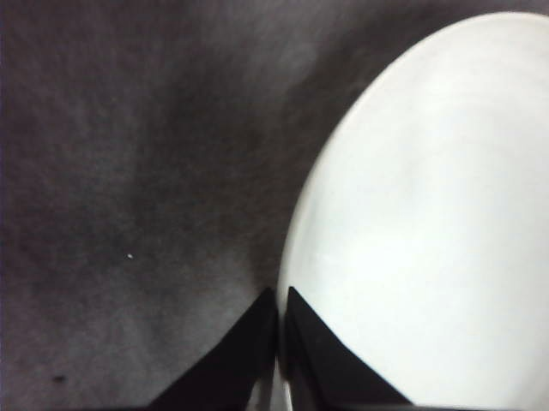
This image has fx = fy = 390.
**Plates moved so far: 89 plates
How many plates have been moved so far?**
So far, 89 plates have been moved.

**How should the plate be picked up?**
Grip it gently by the rim and keep it level as you lift.

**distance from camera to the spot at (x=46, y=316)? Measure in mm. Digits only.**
129

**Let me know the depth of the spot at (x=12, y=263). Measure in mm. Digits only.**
125

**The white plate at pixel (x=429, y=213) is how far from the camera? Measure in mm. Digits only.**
149

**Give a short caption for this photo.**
White plate on a dark surface

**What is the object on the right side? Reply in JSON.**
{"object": "white plate"}

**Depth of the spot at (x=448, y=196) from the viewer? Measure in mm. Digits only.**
152

